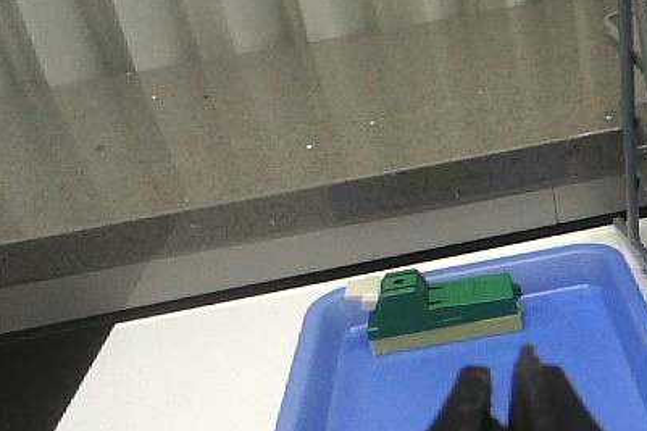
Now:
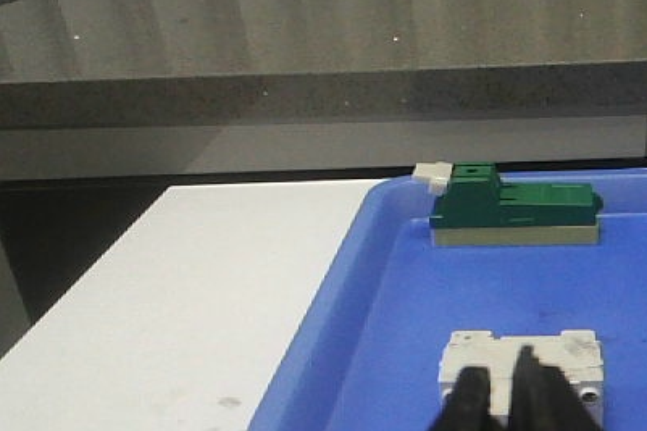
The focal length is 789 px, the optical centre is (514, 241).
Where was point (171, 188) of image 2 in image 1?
[117, 326]
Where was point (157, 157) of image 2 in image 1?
[93, 297]
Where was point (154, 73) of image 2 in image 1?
[83, 223]
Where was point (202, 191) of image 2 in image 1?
[147, 326]
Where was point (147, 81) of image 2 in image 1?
[78, 233]
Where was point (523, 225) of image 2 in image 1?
[453, 323]
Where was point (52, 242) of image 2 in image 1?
[8, 392]
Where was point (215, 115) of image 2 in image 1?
[148, 252]
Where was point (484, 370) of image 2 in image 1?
on the gripper
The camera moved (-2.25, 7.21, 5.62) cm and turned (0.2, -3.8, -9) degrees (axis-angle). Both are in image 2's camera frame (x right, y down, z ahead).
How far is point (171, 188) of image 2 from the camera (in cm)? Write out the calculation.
In image 1: (117, 326)
Lens distortion: small
With the camera's turn undone = (117, 326) rotated by (-0.2, 3.8, 9) degrees = (172, 269)
Shift in y = 269 - 188 = 81 px
Pixels from centre = 269 - 241 = 28 px
Depth = (focal length × move down - pixels from centre × move ahead) / shift = (789 × 7.21 - 28 × 5.62) / 81 = (5688.69 - 157.36) / 81 = 5531.33 / 81 = 68.3 cm
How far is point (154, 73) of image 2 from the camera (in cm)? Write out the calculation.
In image 1: (83, 223)
Lens distortion: small
With the camera's turn undone = (83, 223) rotated by (-0.2, 3.8, 9) degrees = (156, 165)
Shift in y = 165 - 73 = 92 px
Pixels from centre = 165 - 241 = -76 px
Depth = (focal length × move down - pixels from centre × move ahead) / shift = (789 × 7.21 - (-76) × 5.62) / 92 = (5688.69 - (-427.12)) / 92 = 6115.81 / 92 = 66.5 cm
